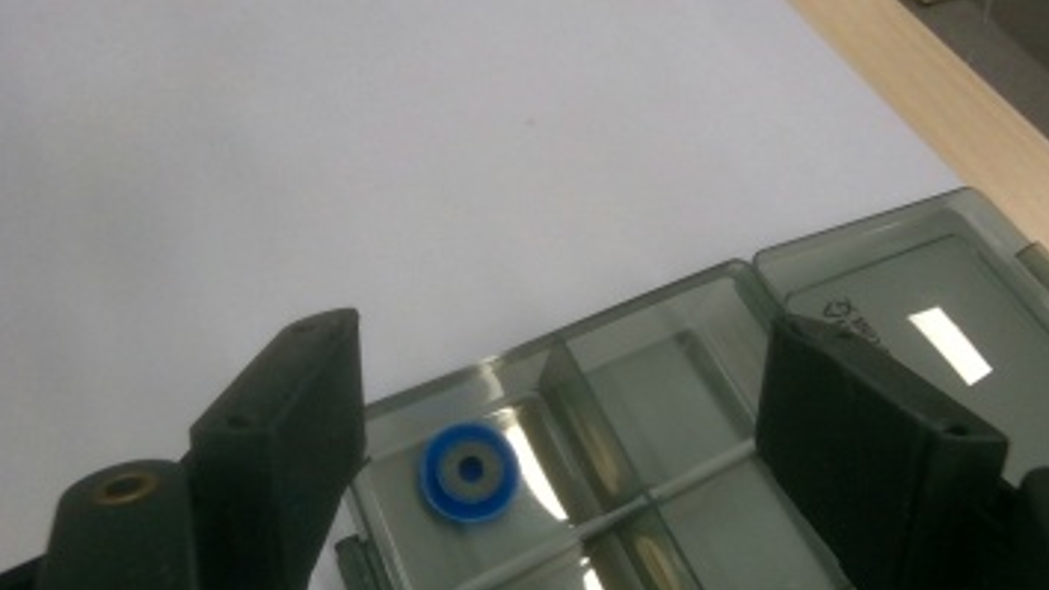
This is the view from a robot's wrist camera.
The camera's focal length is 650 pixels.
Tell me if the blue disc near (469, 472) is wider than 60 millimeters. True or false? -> False.
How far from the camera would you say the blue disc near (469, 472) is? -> About 19.3 centimeters.
